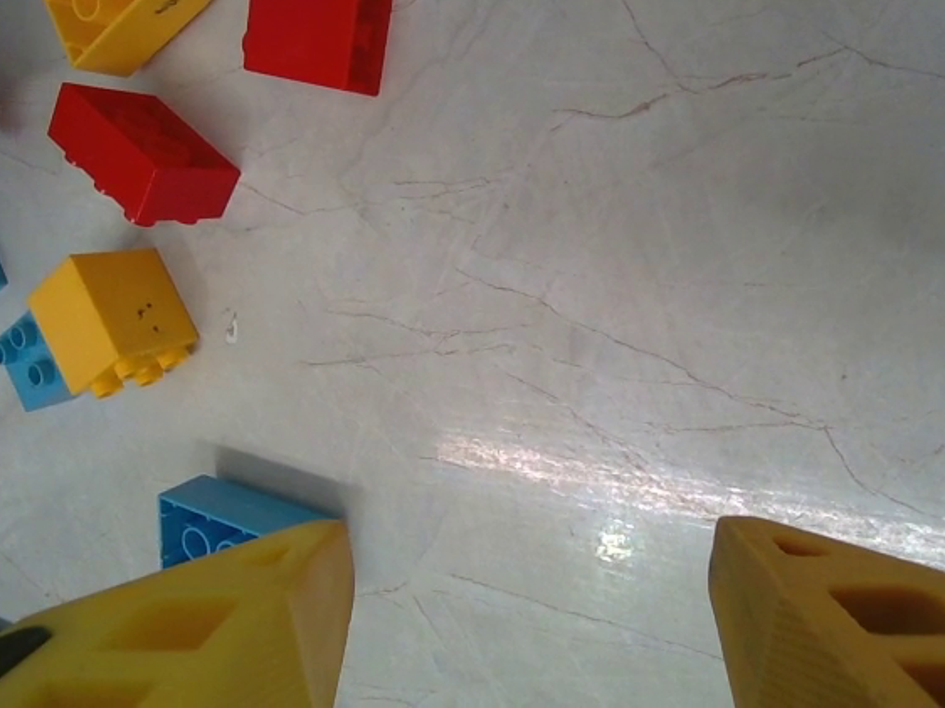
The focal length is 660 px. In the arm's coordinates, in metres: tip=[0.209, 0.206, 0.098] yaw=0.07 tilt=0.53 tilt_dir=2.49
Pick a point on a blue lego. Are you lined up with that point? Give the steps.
Blue lego: pixel (211, 515)
Spot straight below the gripper: (661, 403)
Error right in the image ≈ -0.144 m
Error up in the image ≈ -0.047 m
Image right, in the arm's axes = (cos(yaw), sin(yaw)) = (cos(0.07), sin(0.07)) = (0.998, 0.070)
Image up, in the arm's axes = (-sin(yaw), cos(yaw)) = (-0.070, 0.998)
Move = error right * image right + error up * image up = -0.144 * (0.998, 0.070) + (-0.047) * (-0.070, 0.998) = (-0.140, -0.057) m
Goal = tip + move = (0.209, 0.206) + (-0.140, -0.057) = (0.069, 0.149) m
Length of the move = sqrt((-0.140)^2 + (-0.057)^2) = 0.151 m
Lined up (within 0.02 m)? 0.151 >= 0.02, so no
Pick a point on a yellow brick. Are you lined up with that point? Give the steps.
Yellow brick: pixel (110, 311)
Spot straight below the gripper: (661, 403)
Error right in the image ≈ -0.176 m
Error up in the image ≈ 0.020 m
Image right, in the arm's axes = (cos(yaw), sin(yaw)) = (cos(0.07), sin(0.07)) = (0.998, 0.070)
Image up, in the arm's axes = (-sin(yaw), cos(yaw)) = (-0.070, 0.998)
Move = error right * image right + error up * image up = -0.176 * (0.998, 0.070) + 0.020 * (-0.070, 0.998) = (-0.177, 0.008) m
Goal = tip + move = (0.209, 0.206) + (-0.177, 0.008) = (0.032, 0.214) m
Length of the move = sqrt((-0.177)^2 + 0.008^2) = 0.177 m
Lined up (within 0.02 m)? 0.177 >= 0.02, so no
